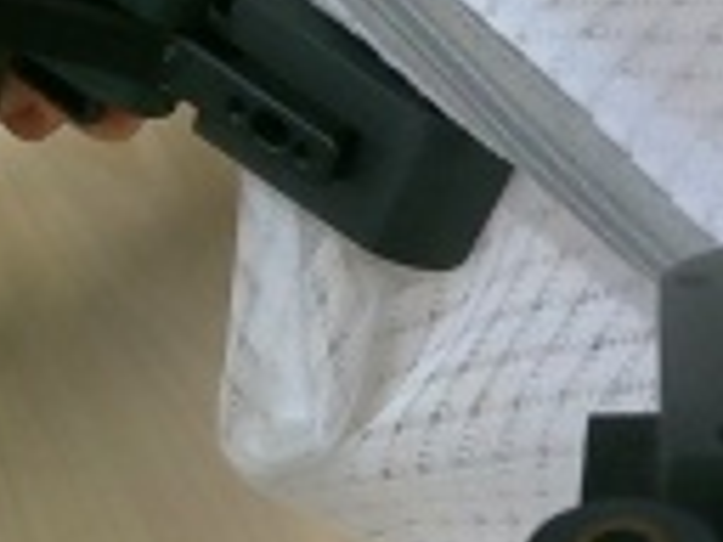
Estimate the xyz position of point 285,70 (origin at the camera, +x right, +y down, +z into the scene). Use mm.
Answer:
(-8, -23, 144)

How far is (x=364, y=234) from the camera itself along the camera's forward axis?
14.9 centimetres

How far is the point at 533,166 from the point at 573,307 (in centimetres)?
1.8

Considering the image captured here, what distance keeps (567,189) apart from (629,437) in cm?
5.9

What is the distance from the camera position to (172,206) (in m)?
0.293

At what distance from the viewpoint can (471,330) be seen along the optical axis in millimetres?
155

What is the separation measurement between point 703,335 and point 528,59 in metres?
0.061

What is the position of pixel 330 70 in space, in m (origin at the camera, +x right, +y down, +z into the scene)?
(-0.003, -0.022, 0.143)

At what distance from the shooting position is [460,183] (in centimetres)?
14.6

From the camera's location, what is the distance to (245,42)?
145 millimetres

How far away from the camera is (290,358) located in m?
0.164

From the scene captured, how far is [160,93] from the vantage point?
15.2 centimetres

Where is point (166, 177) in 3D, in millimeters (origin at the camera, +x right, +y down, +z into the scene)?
(-42, -21, 299)

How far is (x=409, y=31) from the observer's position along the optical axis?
14.2cm

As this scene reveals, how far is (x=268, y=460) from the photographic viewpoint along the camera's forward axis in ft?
0.551
